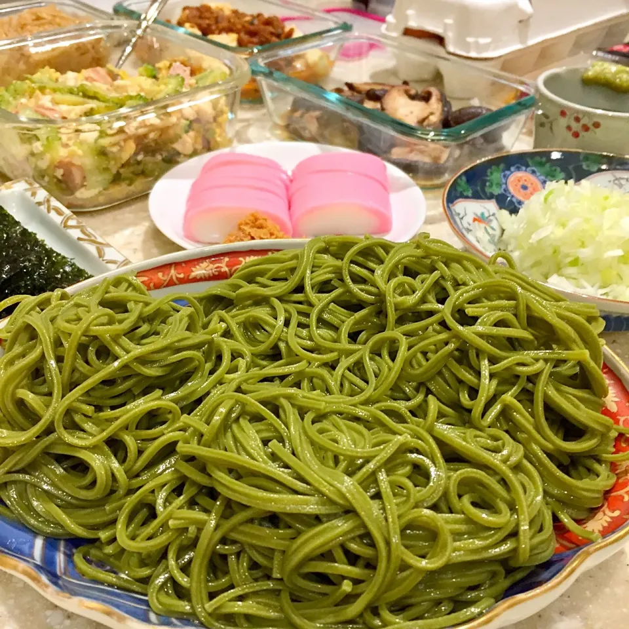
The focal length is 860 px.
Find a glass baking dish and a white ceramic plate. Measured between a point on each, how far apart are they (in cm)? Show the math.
Glass baking dish: at (385, 129), depth ≈ 47.7 cm
White ceramic plate: at (288, 159), depth ≈ 49.3 cm
Offset across the image ≈ 5.6 cm
Depth offset = 49.3 - 47.7 = 1.6 cm
Distance = √(offset across the image² + depth offset²) = √(5.6² + 1.6²) = 5.8 cm
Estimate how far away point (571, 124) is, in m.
0.465
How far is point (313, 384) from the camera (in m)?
0.322
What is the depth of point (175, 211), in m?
0.447
